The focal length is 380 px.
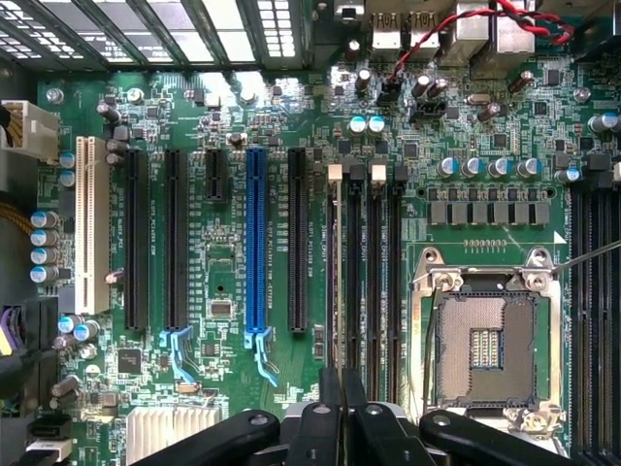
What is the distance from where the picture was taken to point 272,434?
100 mm

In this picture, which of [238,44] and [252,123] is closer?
[238,44]

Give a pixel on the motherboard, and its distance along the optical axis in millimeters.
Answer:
(223, 224), 196 millimeters

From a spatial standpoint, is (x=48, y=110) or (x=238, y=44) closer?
(x=238, y=44)

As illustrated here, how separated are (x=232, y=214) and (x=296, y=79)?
77 mm

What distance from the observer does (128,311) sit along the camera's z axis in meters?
0.19

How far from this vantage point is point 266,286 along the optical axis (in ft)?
0.64

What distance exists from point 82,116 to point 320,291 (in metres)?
0.15

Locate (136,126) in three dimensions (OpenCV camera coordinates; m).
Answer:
(-0.090, -0.057, 0.197)

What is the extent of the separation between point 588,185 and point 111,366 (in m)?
0.26

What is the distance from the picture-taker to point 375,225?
0.19 meters

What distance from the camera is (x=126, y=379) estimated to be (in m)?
0.20

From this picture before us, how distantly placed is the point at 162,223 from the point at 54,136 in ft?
0.23

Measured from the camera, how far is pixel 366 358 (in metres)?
0.19

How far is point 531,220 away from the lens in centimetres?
19.0

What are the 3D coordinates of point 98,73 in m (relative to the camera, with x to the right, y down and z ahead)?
(-0.110, -0.085, 0.197)

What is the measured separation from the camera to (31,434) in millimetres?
190
